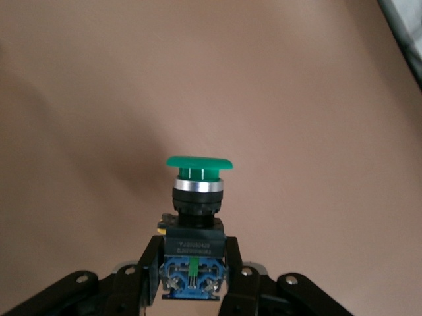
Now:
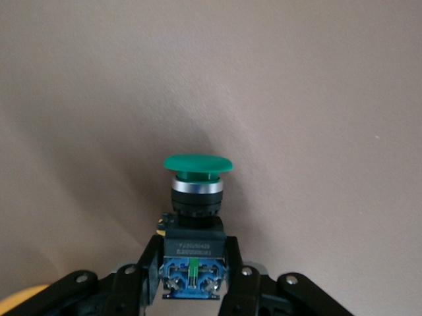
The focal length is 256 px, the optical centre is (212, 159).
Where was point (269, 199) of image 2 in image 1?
[324, 269]
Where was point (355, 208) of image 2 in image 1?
[362, 269]
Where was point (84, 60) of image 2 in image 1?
[245, 217]
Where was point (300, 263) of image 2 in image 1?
[339, 296]
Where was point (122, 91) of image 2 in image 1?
[261, 228]
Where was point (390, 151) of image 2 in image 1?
[377, 241]
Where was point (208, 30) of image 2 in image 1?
[297, 198]
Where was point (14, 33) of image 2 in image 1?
hidden
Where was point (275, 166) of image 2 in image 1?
[326, 254]
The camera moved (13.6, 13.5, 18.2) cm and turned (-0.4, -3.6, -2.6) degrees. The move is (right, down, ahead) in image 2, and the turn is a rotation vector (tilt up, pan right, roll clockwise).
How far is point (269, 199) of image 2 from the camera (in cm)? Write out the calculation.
Match in image 1: (324, 269)
Lens distortion: small
Without the rotation = (324, 269) rotated by (0.4, 3.6, 2.6) degrees = (338, 276)
Shift in y = 276 − 199 = 77 px
Pixels from centre = 276 − 159 = 117 px
Depth = (focal length × move down − pixels from centre × move ahead) / shift = (256 × 13.5 − 117 × 18.2) / 77 = (3456 − 2129.4) / 77 = 1326.6 / 77 = 17.2 cm
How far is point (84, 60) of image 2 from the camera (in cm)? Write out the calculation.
Match in image 1: (245, 217)
Lens distortion: small
Without the rotation = (245, 217) rotated by (0.4, 3.6, 2.6) degrees = (259, 217)
Shift in x = 259 − 84 = 175 px
Pixels from centre = 259 − 212 = 47 px
Depth = (focal length × move right − pixels from centre × move ahead) / shift = (256 × 13.6 − 47 × 18.2) / 175 = (3481.6 − 855.4) / 175 = 2626.2 / 175 = 15.0 cm
